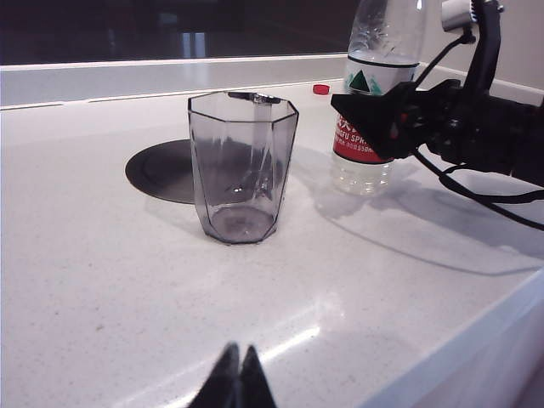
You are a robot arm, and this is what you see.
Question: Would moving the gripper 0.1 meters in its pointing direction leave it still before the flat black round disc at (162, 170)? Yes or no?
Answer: Yes.

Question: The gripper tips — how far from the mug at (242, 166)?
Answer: About 18.7 centimeters.

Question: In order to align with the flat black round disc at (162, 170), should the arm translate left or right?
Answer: I'm going with left.

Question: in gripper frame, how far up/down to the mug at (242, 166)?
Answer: Move 2.8 centimeters down.

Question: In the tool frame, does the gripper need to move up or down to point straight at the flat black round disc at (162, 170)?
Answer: Shift down.

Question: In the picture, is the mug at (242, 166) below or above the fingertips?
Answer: In the picture, the mug at (242, 166) is above the fingertips.

